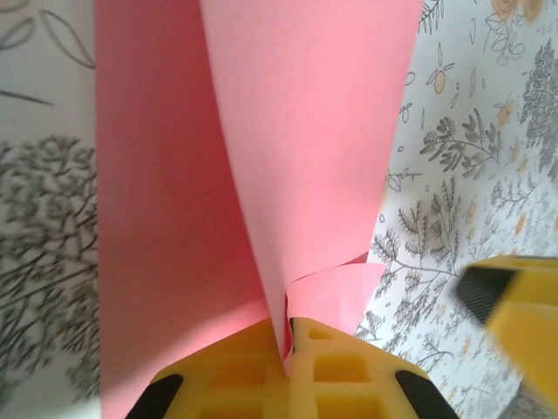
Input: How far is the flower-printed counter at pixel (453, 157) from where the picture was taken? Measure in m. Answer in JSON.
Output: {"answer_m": 0.18}
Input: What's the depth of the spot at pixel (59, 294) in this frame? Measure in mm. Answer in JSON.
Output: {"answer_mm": 70}
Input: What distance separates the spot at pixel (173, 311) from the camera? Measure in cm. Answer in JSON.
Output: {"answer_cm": 9}
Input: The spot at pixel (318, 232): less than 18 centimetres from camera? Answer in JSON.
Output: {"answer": true}
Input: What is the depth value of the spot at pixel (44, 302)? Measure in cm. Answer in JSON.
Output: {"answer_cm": 7}
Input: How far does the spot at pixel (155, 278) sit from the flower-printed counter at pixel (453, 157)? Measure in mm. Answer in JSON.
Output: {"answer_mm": 159}
